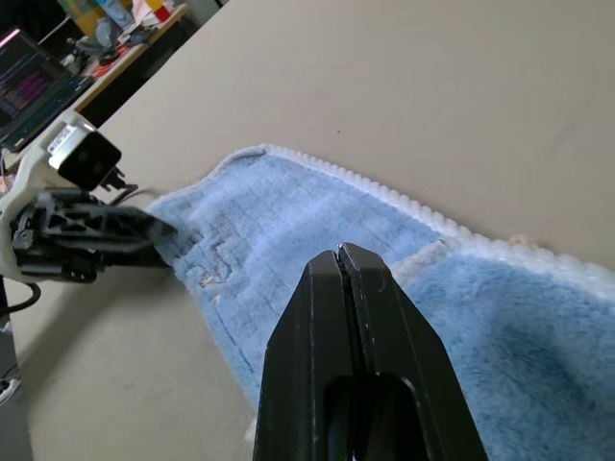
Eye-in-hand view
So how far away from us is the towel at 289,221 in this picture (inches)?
roughly 7.9 in
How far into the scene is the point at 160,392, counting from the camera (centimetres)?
roughly 19.3 cm
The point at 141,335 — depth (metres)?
roughly 0.227 m
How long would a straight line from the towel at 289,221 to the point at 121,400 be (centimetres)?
roughly 13.5 cm
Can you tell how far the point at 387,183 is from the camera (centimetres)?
roughly 19.3 cm
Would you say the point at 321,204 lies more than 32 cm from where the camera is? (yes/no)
no
